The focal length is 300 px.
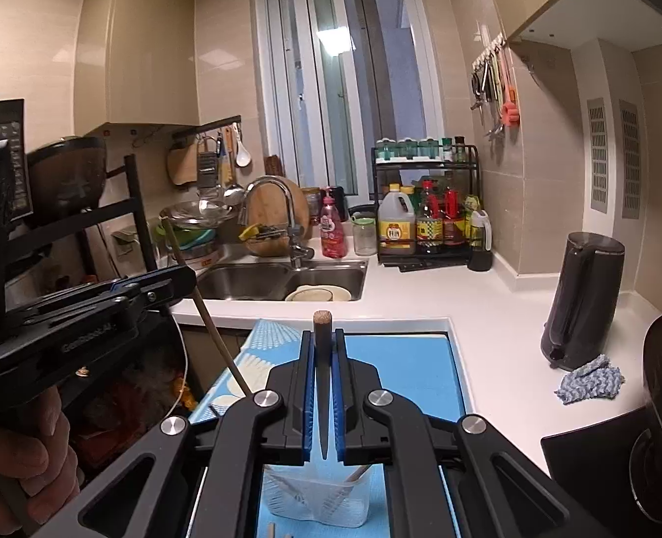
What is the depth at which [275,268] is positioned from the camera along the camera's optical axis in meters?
1.242

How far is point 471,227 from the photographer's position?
3.086 ft

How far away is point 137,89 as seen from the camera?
2.589 ft

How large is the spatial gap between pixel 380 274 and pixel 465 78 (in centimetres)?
87.2

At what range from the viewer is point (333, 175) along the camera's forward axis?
4.316 feet

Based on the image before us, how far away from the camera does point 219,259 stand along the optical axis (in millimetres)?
1361

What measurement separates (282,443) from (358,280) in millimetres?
1039

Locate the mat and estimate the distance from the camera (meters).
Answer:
[420,373], 0.590 meters

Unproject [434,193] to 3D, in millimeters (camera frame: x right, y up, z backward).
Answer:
(378, 275, -1029)

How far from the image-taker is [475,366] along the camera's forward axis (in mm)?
514

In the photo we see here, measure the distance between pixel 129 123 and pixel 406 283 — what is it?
111.0 cm

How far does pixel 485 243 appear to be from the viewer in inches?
34.91

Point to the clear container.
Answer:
(317, 500)

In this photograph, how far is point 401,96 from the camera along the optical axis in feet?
3.678

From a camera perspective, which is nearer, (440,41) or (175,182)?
(440,41)

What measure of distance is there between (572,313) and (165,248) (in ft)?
4.726

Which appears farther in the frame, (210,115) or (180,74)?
(210,115)

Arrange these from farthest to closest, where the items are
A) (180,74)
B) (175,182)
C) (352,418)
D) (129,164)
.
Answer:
1. (175,182)
2. (180,74)
3. (129,164)
4. (352,418)

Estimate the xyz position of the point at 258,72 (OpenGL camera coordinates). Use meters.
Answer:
(-0.321, 0.884, -1.123)
